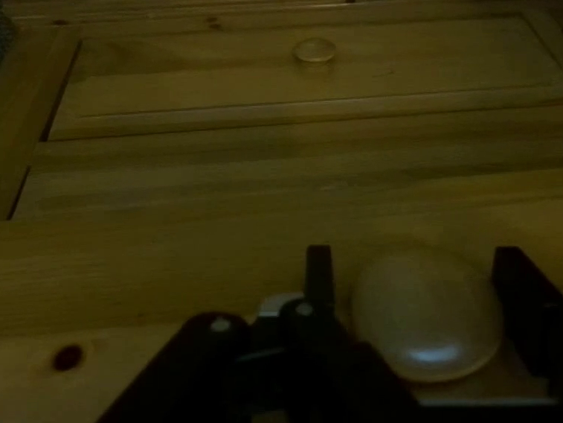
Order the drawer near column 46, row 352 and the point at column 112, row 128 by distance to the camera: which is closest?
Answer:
the drawer near column 46, row 352
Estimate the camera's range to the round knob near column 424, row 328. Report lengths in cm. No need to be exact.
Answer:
16cm
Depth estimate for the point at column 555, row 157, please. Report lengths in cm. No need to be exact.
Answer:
46cm
